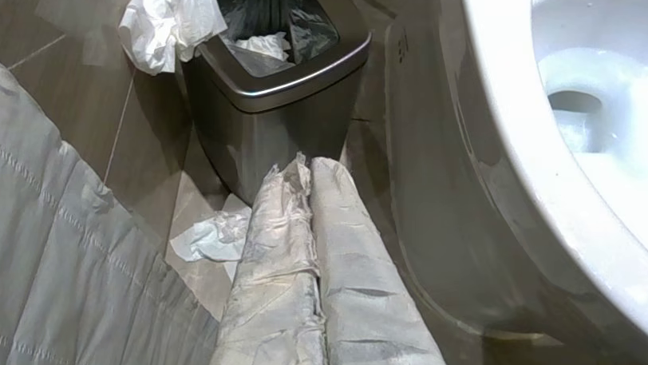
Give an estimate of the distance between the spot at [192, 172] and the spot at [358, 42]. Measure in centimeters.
It comes to 36.0 cm.
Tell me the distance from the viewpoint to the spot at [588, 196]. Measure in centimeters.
35.8 cm from the camera.
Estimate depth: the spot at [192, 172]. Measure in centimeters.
78.8 cm from the camera.
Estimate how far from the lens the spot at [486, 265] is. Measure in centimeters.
Its depth is about 62.0 cm.
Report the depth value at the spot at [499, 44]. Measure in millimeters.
It's roughly 412 mm from the lens.
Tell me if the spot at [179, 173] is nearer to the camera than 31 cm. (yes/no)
No
